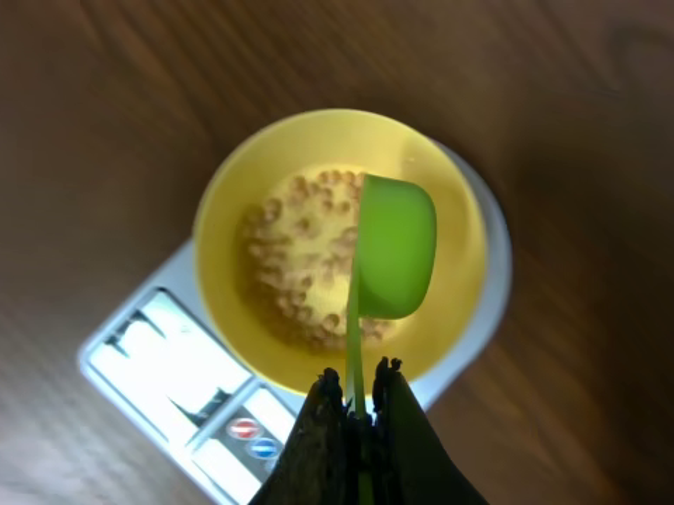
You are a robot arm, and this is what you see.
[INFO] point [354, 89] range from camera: 10.9 inches
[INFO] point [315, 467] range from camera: 2.5 inches
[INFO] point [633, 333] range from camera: 11.1 inches
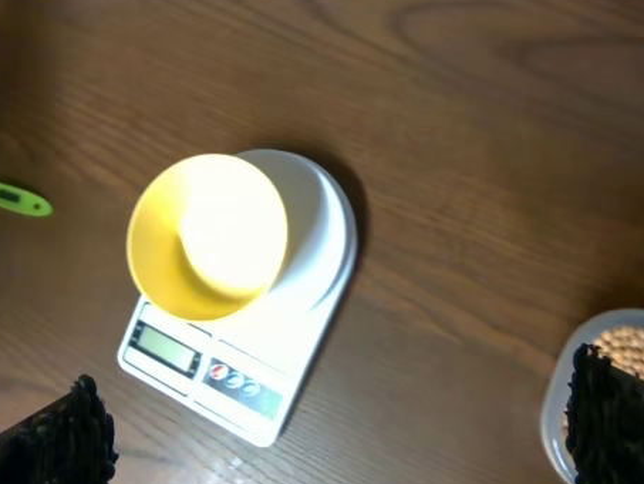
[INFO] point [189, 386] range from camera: 14.6 inches
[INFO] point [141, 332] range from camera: 15.1 inches
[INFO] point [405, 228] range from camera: 14.9 inches
